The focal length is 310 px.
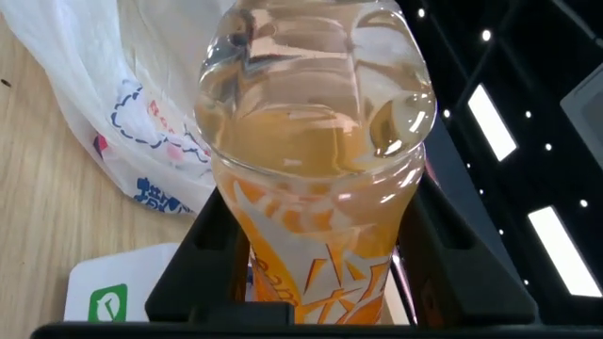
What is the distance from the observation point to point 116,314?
0.133 meters

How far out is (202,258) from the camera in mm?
79

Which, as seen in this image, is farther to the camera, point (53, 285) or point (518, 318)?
point (53, 285)

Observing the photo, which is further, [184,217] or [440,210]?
[184,217]

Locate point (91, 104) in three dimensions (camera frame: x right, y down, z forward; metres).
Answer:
(-0.111, -0.036, 0.166)

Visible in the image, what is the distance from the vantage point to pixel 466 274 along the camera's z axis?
73 millimetres

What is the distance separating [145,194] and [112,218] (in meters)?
0.029

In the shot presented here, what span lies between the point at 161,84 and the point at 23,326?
251 mm

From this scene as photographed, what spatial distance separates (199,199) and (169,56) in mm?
216

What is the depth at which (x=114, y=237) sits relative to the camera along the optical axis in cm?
19.0

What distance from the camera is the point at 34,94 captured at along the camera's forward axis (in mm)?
166

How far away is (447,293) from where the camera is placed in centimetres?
7.3

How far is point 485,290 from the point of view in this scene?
2.74 inches

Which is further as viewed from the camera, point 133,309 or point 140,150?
point 140,150

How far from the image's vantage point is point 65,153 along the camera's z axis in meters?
0.174

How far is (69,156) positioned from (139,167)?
0.121ft

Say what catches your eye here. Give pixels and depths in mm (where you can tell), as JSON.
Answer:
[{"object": "scanner", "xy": [123, 288], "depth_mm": 138}, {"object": "bag", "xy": [141, 112], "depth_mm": 189}, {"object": "bottle", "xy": [316, 141]}]

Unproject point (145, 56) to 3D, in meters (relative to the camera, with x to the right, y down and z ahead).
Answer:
(-0.151, -0.114, 0.305)
